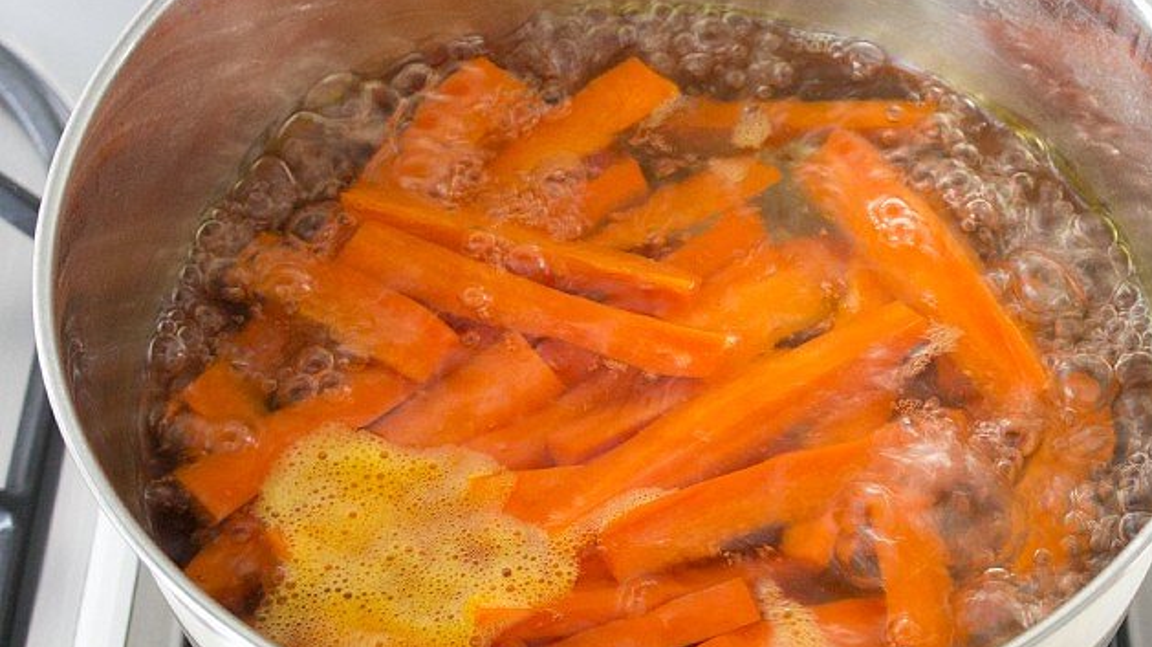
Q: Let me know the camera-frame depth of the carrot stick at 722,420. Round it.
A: 24 in
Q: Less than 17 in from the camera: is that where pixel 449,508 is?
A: nope
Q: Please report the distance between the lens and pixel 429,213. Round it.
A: 26 in
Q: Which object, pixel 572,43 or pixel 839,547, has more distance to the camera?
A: pixel 572,43
